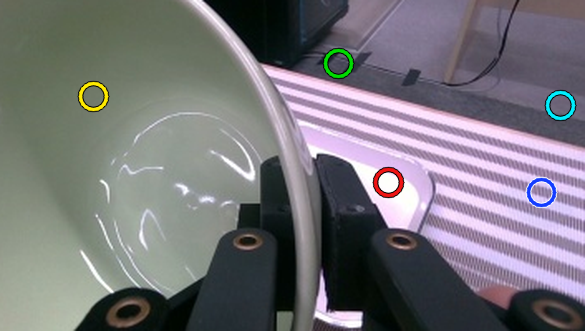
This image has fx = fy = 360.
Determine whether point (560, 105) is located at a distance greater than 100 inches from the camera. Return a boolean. false
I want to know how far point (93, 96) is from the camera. approximately 6.1 inches
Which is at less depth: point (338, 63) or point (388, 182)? point (388, 182)
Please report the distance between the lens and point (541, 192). approximately 11.3 inches
